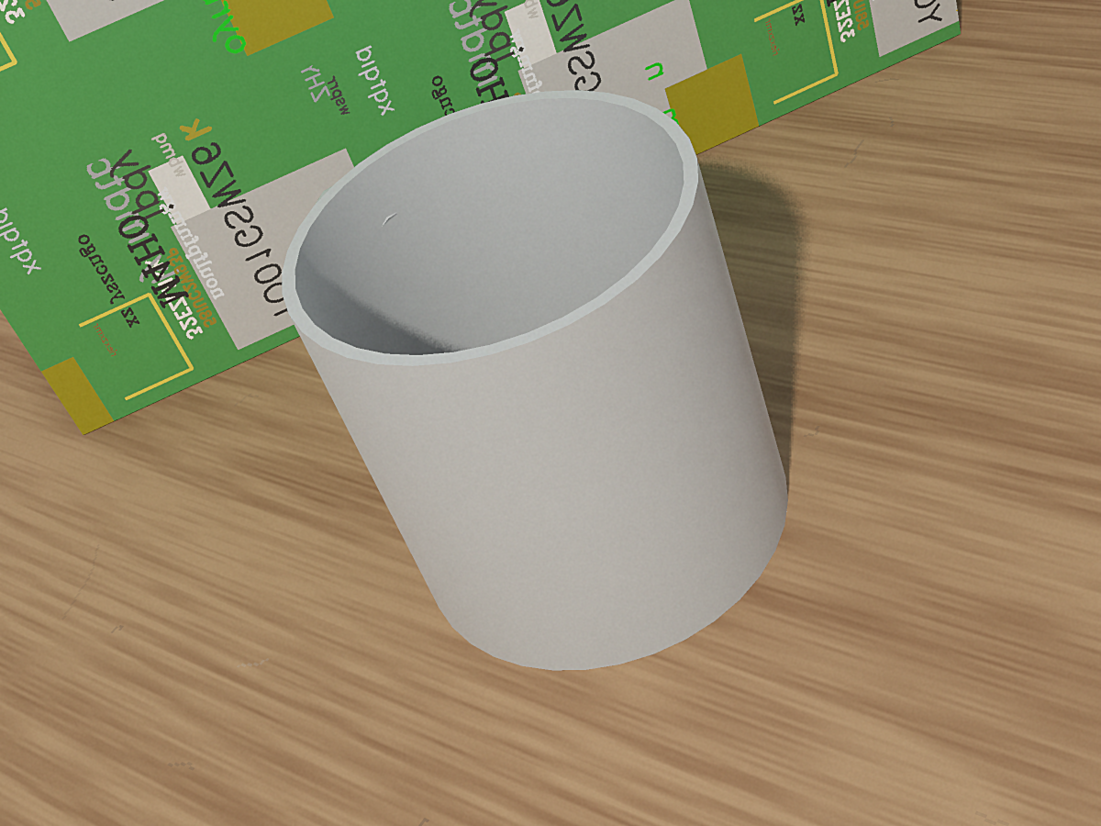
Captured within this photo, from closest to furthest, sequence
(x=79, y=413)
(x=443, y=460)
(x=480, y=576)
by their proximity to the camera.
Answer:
(x=443, y=460)
(x=480, y=576)
(x=79, y=413)

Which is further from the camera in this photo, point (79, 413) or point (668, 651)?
point (79, 413)

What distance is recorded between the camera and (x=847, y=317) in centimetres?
43.8

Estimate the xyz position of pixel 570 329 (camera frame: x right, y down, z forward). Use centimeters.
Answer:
(0.4, -1.6, 31.4)

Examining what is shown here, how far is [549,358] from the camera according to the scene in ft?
1.04

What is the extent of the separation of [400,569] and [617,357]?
11.8 cm

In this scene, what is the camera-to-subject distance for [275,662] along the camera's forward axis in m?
0.41

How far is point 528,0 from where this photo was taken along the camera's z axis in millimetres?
464

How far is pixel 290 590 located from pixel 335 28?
15.2 centimetres

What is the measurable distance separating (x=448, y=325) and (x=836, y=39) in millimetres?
173

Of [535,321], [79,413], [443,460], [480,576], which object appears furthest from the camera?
[79,413]

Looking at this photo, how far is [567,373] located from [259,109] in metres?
0.18

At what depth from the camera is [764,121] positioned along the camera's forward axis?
51.3 cm

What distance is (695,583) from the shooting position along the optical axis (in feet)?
1.20

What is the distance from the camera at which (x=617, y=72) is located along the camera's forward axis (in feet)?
1.59

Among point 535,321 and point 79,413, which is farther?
point 79,413

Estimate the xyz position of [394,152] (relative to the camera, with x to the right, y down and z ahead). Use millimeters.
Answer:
(-36, -59, 379)

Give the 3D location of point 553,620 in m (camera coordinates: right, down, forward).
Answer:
(0.001, 0.046, 0.366)

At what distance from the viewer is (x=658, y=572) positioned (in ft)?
1.18

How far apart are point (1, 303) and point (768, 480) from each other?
225 mm

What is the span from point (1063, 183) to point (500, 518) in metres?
0.20

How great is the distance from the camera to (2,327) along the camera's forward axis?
55.7 cm

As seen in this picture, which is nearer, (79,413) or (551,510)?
(551,510)
